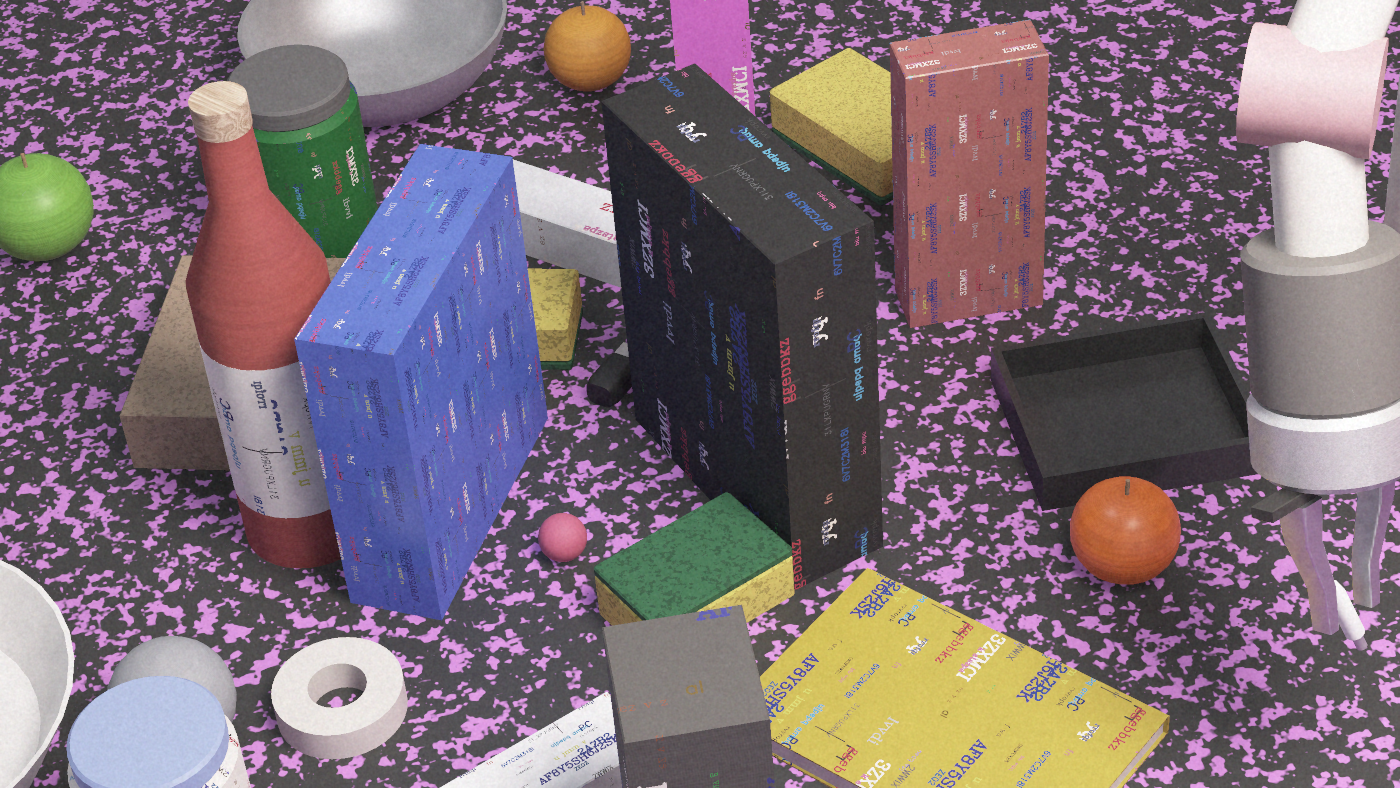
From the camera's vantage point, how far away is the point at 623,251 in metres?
1.550

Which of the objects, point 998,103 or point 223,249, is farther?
point 998,103

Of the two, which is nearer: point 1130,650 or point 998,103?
point 1130,650

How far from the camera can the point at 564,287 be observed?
1.689 m

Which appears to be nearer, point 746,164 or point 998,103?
point 746,164

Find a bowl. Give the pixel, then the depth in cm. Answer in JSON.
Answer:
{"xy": [387, 46], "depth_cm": 195.1}

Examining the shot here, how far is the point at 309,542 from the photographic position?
1.556 metres

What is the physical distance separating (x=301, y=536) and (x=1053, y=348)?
45.7 centimetres

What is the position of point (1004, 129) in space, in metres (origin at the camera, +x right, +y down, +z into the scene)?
(0.178, -0.155, 1.605)

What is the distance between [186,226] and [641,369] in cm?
38.7

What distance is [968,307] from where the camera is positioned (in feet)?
5.542

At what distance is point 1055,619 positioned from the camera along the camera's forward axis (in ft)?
4.925

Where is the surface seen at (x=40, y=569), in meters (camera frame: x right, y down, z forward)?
(-0.380, 0.101, 1.582)

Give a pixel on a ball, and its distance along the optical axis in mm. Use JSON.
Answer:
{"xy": [562, 537], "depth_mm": 1540}

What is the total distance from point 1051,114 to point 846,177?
0.508 feet

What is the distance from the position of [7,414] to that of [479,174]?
1.233 ft

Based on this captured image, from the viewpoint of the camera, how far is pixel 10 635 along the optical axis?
59.96 inches

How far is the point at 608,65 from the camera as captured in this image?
1.872 m

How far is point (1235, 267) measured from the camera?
1716 millimetres
